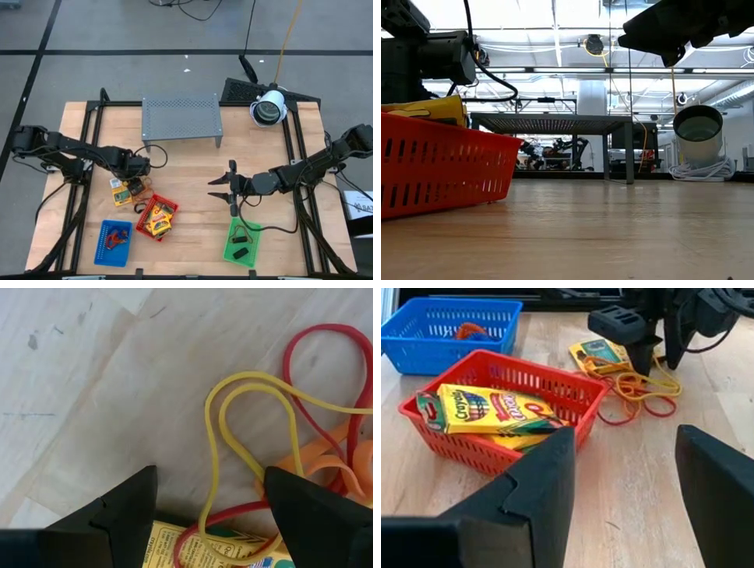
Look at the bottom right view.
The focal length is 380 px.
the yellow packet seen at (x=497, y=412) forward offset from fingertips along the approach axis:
7.4 inches
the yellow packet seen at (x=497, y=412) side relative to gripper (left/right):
left
